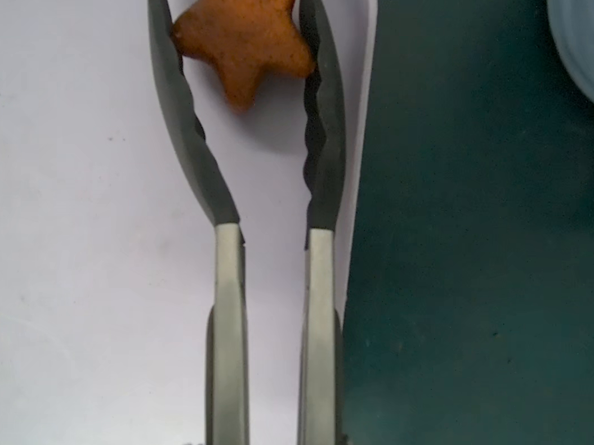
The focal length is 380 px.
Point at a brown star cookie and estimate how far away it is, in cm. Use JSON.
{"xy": [243, 27], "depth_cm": 13.4}
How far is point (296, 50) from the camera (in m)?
0.13
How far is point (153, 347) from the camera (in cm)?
15.9
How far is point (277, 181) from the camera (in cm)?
15.5
